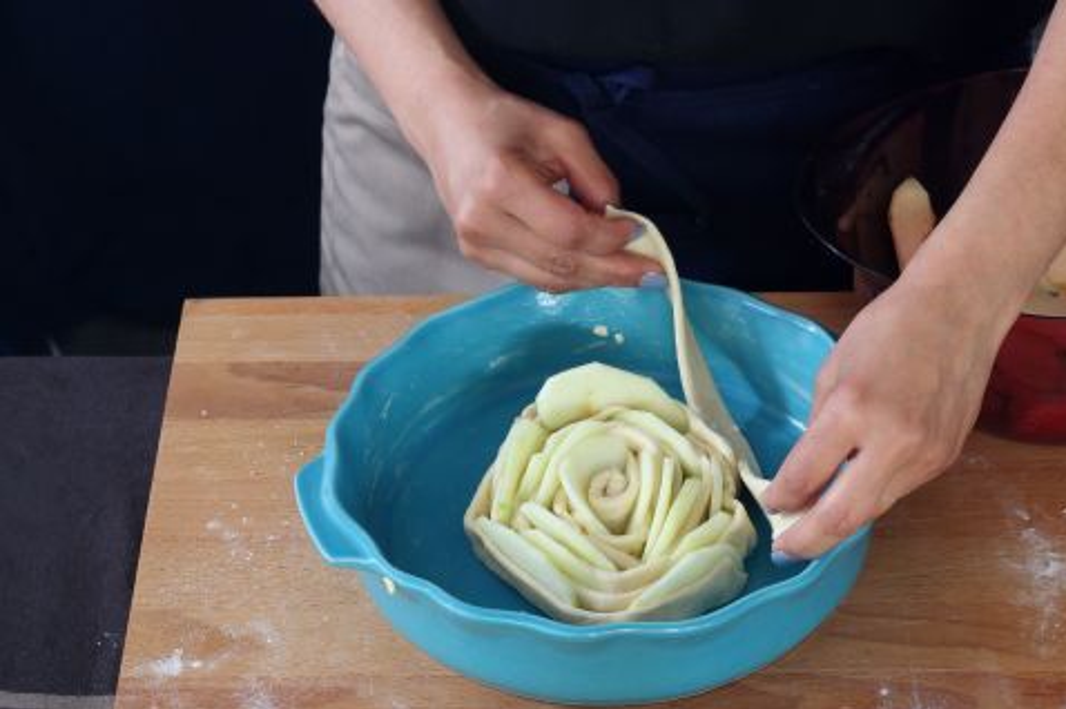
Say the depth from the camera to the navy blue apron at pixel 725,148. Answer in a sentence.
From the lens, the navy blue apron at pixel 725,148 is about 1.56 m away.
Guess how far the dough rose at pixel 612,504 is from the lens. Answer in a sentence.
From the viewpoint of this photo, the dough rose at pixel 612,504 is 1.36 m away.
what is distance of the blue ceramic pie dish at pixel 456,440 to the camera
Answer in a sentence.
Measured from the camera, the blue ceramic pie dish at pixel 456,440 is 1.43 m away.
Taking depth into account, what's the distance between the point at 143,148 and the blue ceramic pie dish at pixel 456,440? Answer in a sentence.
A straight line from the point at 143,148 to the blue ceramic pie dish at pixel 456,440 would be 0.79 m long.
